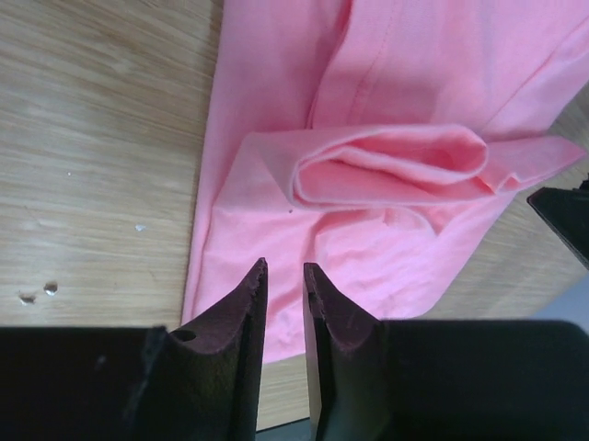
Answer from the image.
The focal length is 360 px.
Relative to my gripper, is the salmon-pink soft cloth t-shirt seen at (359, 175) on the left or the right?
Right
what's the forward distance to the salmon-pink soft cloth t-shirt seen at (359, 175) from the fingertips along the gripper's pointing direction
Roughly 2.1 cm
